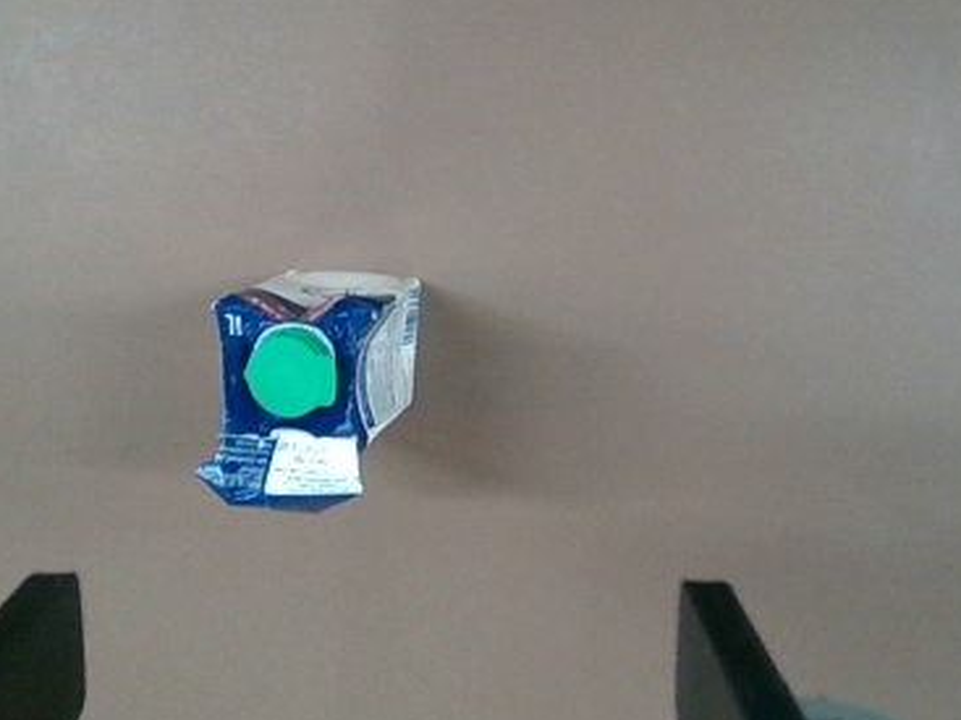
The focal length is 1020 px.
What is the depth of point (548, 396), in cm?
56.3
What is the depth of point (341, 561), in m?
0.570
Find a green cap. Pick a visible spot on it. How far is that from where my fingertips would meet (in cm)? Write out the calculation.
Where the fingertips would meet: pixel (390, 606), depth ≈ 16.4 cm
Green cap: pixel (289, 375), depth ≈ 37.0 cm
Ahead = object depth - fingertip depth = 37.0 - 16.4 = 20.6 cm
Right of the fingertips ≈ -5.0 cm
Down from the fingertips ≈ -0.9 cm
Total distance = √(ahead² + right² + down²) = √(20.6² + (-5.0)² + (-0.9)²) = 21.2 cm
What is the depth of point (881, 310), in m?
0.555
